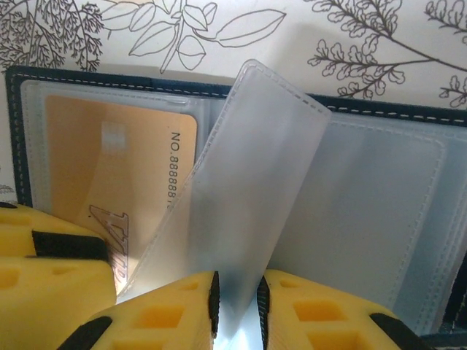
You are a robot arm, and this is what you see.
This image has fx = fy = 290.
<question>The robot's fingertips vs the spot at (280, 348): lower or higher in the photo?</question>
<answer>Higher</answer>
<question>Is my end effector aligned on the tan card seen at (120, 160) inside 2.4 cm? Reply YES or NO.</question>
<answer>NO</answer>
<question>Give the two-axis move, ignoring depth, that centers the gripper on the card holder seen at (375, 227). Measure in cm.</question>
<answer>3.6 cm right; 2.7 cm up</answer>
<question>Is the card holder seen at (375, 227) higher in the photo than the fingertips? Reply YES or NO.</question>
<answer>YES</answer>
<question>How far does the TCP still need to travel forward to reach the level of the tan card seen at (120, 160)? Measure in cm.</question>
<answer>Approx. 1.5 cm</answer>
